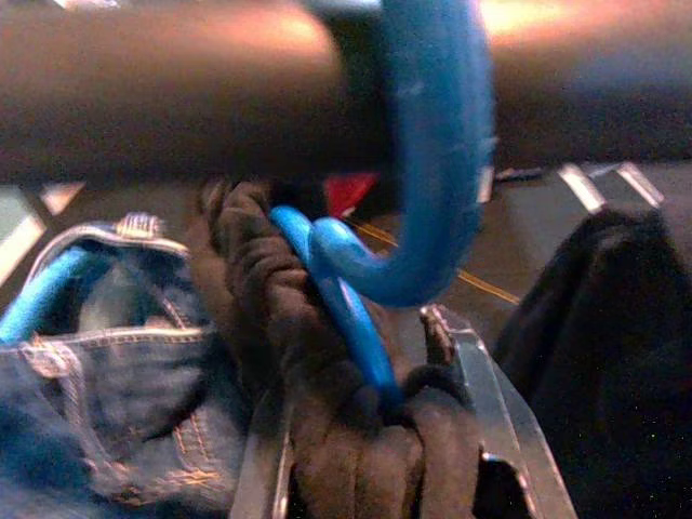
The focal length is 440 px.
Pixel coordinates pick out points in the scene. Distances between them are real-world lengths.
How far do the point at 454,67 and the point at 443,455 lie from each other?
0.192 ft

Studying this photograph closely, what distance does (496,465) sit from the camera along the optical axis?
2.46 inches

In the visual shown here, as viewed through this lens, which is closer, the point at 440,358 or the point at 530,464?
the point at 530,464

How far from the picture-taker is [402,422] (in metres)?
0.068

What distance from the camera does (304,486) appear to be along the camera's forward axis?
0.202ft

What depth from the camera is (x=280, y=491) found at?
61 millimetres

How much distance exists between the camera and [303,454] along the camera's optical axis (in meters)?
0.064

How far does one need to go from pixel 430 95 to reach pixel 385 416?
0.052 meters

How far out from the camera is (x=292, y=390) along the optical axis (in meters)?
0.073

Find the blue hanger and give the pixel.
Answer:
[431, 161]

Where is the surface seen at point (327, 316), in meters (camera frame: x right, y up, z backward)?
(-0.004, -0.011, -0.085)

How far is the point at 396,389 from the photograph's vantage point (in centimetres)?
7.6

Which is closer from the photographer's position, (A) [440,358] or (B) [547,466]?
(B) [547,466]

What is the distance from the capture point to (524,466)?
0.062 metres

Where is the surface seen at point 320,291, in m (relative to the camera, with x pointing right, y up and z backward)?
(-0.005, -0.007, -0.087)

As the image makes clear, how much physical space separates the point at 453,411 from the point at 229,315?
6.6 cm
